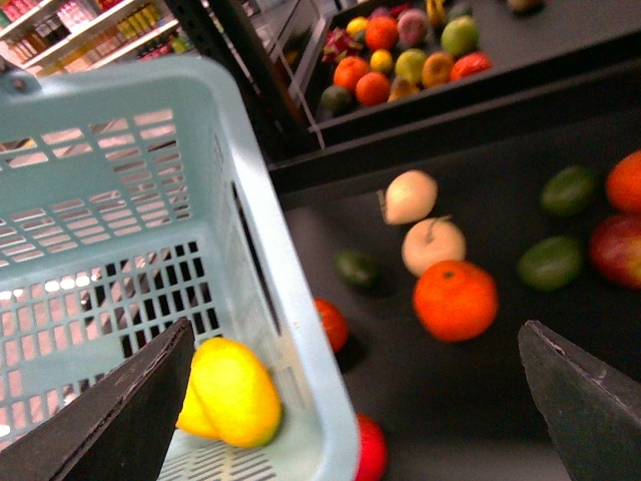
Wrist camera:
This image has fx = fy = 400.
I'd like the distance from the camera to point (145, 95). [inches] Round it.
10 inches

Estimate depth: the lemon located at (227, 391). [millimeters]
282 millimeters

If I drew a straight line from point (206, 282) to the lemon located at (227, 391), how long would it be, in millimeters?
137 millimeters

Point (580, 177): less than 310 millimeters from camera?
nope

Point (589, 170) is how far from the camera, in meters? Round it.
0.53 meters

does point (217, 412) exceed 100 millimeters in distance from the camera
yep

